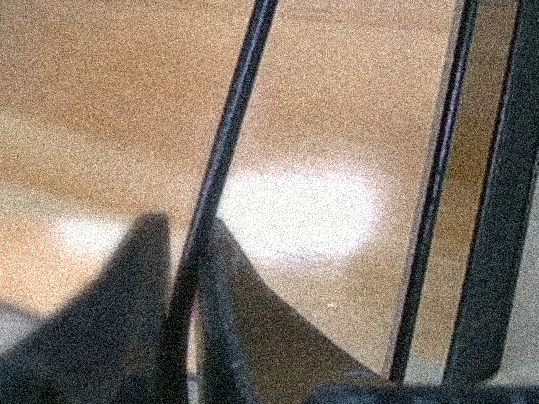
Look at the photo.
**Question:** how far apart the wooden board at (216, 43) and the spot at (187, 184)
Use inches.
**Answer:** About 1.5 inches

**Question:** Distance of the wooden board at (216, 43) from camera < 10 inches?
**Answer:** Yes

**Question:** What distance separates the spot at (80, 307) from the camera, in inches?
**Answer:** About 3.8 inches

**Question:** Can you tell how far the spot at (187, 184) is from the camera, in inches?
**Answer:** About 8.6 inches

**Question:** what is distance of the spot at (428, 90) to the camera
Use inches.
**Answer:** About 7.6 inches

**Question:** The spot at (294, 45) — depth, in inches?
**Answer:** About 8.2 inches

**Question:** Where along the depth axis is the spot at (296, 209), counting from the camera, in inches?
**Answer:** About 8.1 inches

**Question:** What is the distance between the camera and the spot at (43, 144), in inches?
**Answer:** About 9.3 inches

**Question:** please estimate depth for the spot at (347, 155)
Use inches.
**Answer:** About 7.9 inches

